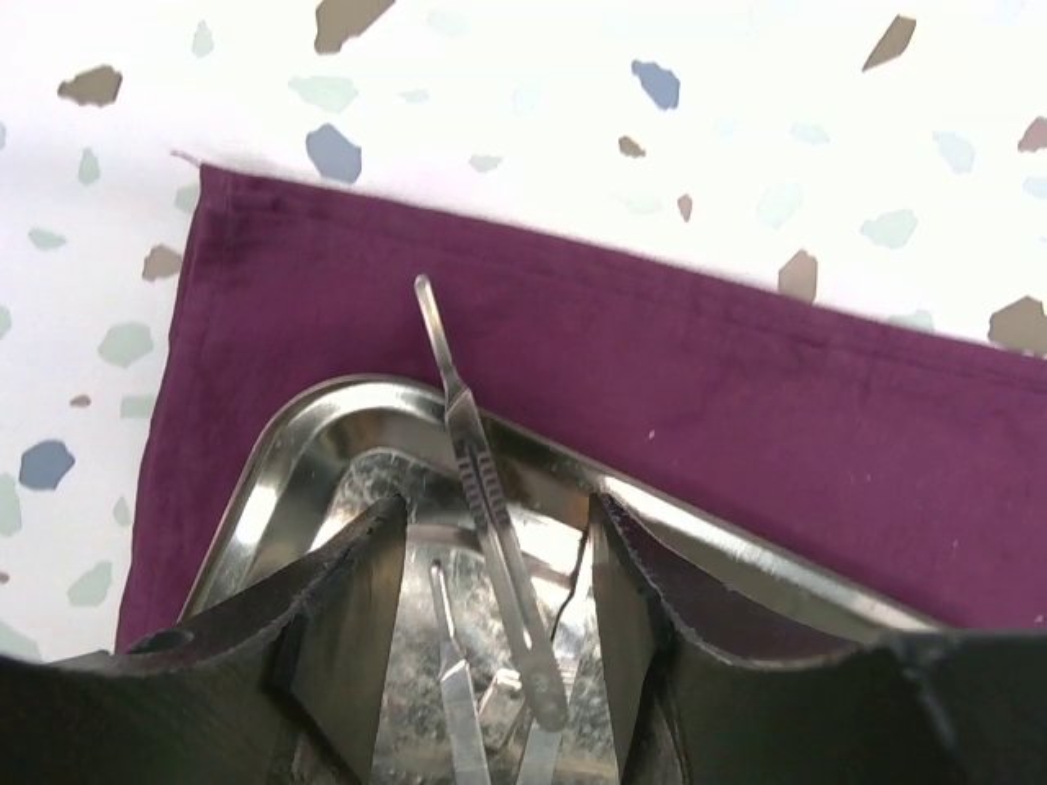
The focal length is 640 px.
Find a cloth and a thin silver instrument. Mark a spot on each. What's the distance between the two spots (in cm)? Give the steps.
Cloth: at (877, 448), depth ~ 18.7 cm
Thin silver instrument: at (511, 581), depth ~ 17.6 cm
Difference across the image ~ 11.3 cm
Depth difference = 18.7 - 17.6 = 1.1 cm
Straight-line distance = sqrt(difference across the image**2 + depth difference**2) = sqrt(11.3**2 + 1.1**2) = 11.4 cm
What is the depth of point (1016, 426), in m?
0.189
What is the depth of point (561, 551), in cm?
18.3
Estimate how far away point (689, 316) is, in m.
0.175
